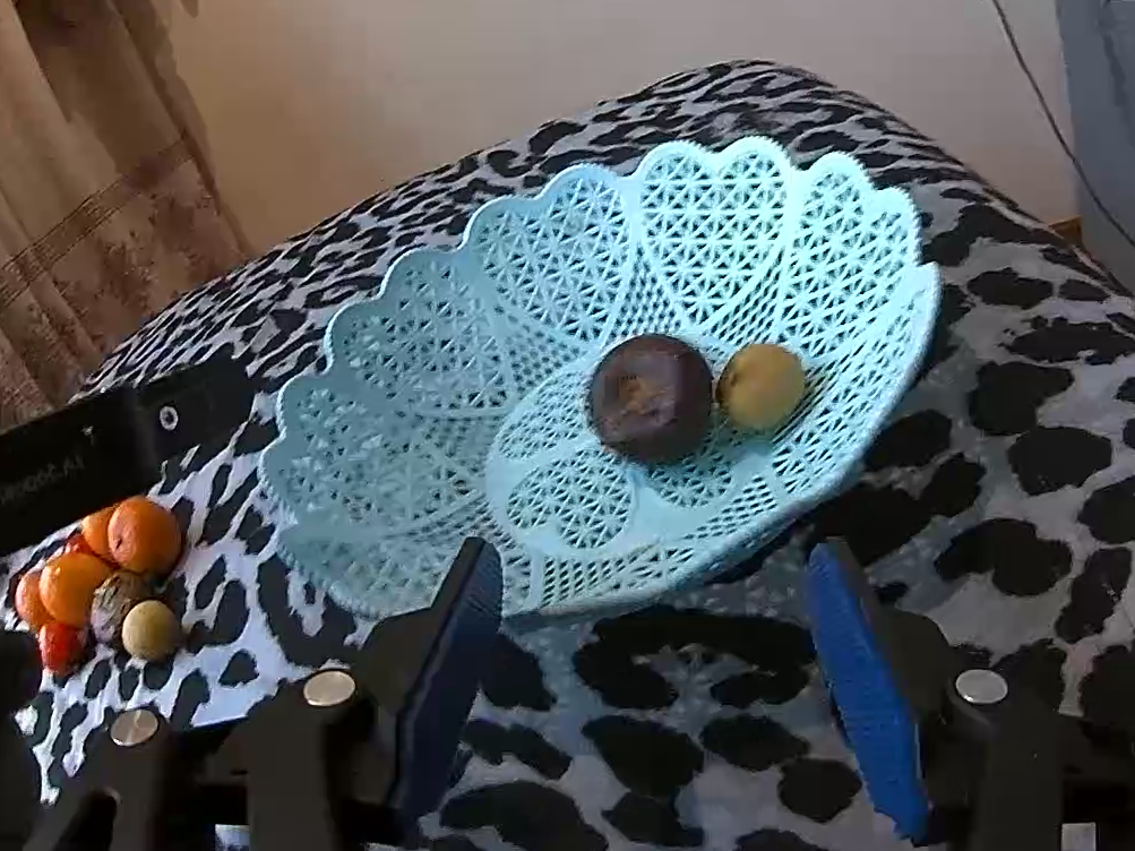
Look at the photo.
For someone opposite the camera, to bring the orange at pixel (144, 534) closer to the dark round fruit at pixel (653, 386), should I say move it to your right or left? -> left
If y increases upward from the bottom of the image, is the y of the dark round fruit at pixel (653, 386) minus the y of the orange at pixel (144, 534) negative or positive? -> positive
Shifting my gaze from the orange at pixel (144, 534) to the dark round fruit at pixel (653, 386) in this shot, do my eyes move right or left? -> right
